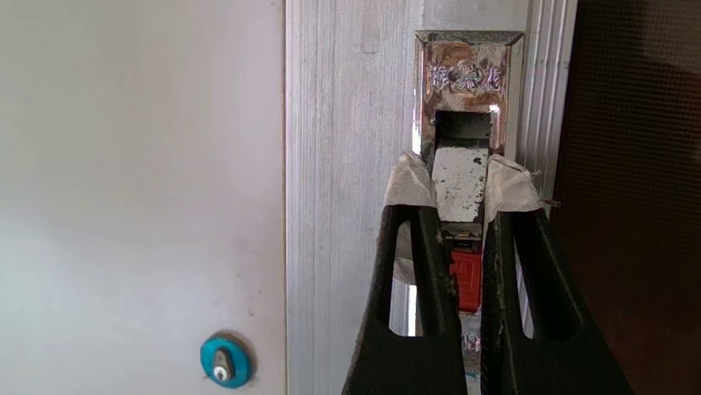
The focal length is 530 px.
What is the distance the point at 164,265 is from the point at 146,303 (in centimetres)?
4.5

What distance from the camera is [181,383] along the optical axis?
48.8 cm

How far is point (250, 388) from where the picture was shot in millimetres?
458

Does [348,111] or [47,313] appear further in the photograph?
[47,313]

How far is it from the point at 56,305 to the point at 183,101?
25.4cm

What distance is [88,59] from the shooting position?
44.0 cm

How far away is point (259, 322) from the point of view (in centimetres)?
43.8

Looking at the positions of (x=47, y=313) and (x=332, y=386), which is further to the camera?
(x=47, y=313)

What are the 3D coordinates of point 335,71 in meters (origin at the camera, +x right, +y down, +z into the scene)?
(-0.008, -0.076, 0.322)

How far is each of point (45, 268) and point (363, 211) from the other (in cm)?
34.6

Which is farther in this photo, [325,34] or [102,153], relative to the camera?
[102,153]

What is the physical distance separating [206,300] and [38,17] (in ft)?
0.863

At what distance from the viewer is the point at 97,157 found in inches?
18.21

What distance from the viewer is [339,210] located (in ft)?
1.126

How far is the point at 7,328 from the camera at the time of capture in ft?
1.839

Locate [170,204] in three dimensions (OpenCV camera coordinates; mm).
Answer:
(-143, 6, 445)

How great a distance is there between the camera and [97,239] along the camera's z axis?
1.593ft

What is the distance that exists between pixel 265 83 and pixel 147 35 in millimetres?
104

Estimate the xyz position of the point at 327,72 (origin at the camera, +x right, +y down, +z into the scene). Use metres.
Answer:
(-0.013, -0.075, 0.323)

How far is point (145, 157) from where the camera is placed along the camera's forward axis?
443 millimetres

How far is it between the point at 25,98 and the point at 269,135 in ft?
0.766
